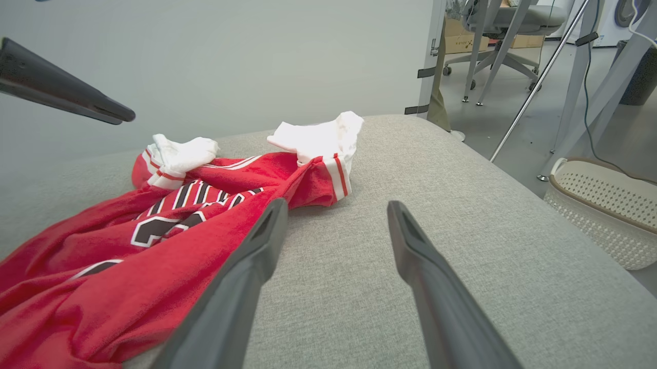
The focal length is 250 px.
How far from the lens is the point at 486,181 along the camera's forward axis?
0.304 m

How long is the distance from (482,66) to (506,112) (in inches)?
20.42

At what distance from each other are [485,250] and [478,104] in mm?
1569

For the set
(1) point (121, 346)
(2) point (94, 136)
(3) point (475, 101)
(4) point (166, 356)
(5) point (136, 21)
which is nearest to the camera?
(4) point (166, 356)

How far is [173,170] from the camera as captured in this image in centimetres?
23.6

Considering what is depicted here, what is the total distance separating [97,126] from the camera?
59.9 cm

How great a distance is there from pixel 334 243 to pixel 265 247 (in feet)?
0.505

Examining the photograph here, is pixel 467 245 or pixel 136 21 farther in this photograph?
pixel 136 21

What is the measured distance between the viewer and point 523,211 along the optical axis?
258mm

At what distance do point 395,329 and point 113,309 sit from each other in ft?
0.603

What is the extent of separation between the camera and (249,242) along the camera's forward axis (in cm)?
8.3

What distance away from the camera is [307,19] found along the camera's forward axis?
20.68 inches

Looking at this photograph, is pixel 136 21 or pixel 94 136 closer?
pixel 136 21

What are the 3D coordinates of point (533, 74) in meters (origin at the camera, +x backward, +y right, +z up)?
(-1.578, 1.329, 0.710)

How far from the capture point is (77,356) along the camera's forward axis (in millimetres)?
134

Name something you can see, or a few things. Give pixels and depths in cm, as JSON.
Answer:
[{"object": "garment", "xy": [153, 241], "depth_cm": 19.7}]

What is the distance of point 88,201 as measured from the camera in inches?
11.50

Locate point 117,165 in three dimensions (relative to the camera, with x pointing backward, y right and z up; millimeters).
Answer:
(-366, -314, 26)
